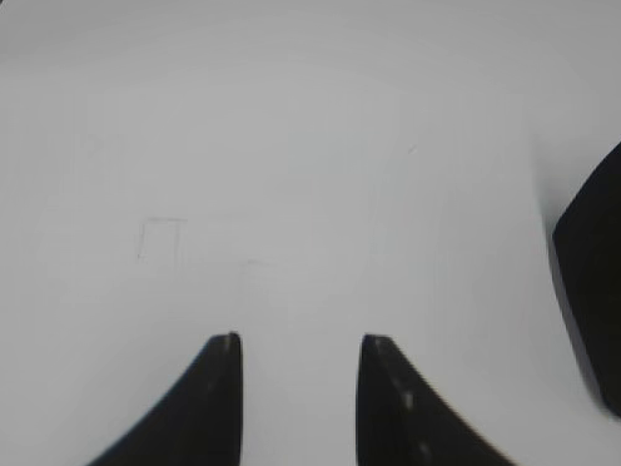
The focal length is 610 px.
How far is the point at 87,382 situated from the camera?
285mm

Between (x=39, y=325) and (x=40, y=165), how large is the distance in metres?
0.114

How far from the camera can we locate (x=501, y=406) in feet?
0.975

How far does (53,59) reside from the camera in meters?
0.440

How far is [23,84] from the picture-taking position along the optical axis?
1.375 feet

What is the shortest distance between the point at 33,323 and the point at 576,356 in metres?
0.271

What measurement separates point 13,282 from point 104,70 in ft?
0.613

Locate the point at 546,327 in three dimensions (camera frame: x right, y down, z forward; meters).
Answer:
(0.122, 0.049, 0.327)

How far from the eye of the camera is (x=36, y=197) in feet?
1.157

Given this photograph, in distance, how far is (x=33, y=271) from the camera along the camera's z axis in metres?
0.320

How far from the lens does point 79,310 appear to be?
30.9 cm

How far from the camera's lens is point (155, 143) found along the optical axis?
0.391 meters

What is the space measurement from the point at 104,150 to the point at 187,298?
12.6 cm

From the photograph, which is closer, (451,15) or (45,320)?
(45,320)

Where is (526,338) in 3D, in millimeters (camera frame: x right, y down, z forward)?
(110, 54, 322)

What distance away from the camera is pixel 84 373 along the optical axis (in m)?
0.287

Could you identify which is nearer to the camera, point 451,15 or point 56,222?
point 56,222

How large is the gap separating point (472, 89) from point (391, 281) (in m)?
0.193

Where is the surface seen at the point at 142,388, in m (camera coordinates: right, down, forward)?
(-0.078, 0.072, 0.286)

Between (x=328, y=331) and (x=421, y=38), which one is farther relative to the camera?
(x=421, y=38)

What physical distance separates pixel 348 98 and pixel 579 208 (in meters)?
0.175
